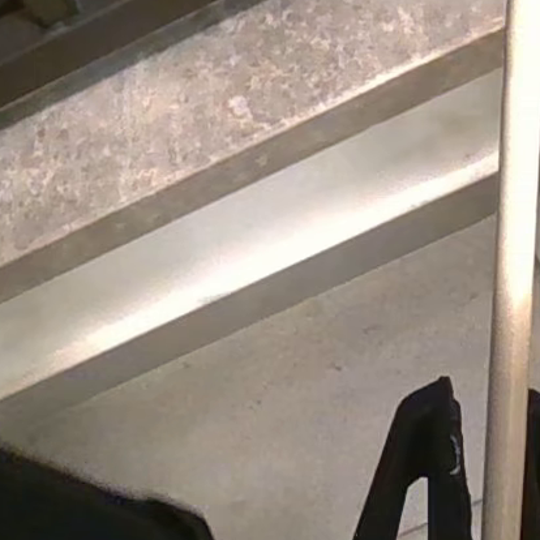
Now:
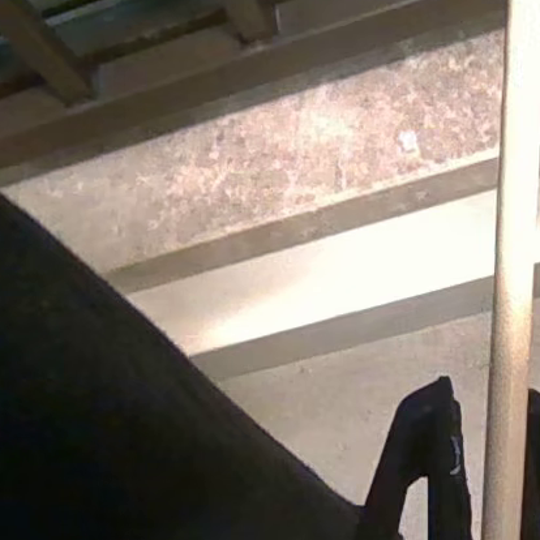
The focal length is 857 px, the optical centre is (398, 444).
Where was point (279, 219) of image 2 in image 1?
[119, 209]
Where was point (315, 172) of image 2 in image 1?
[147, 154]
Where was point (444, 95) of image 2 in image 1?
[267, 54]
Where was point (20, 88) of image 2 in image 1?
out of view
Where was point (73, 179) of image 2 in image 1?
out of view
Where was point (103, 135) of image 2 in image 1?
out of view
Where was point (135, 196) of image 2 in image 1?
out of view
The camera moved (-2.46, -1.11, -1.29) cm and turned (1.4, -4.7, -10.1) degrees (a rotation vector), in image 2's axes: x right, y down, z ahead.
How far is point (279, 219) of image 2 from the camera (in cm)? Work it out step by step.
In image 1: (119, 209)
Lens distortion: small
Without the rotation = (119, 209) rotated by (-1.4, 4.7, 10.1) degrees = (238, 198)
Shift in x = 238 - 279 = -41 px
Pixels from centre = 238 - 398 = -160 px
Depth = (focal length × move right - pixels from centre × move ahead) / shift = (857 × (-2.46) - (-160) × (-1.29)) / (-41) = (-2108.22 - 206.4) / (-41) = -2314.62 / (-41) = 56.5 cm
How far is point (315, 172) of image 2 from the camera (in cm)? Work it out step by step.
In image 1: (147, 154)
Lens distortion: small
Without the rotation = (147, 154) rotated by (-1.4, 4.7, 10.1) degrees = (274, 150)
Shift in x = 274 - 315 = -41 px
Pixels from centre = 274 - 398 = -124 px
Depth = (focal length × move right - pixels from centre × move ahead) / shift = (857 × (-2.46) - (-124) × (-1.29)) / (-41) = (-2108.22 - 159.96) / (-41) = -2268.18 / (-41) = 55.3 cm
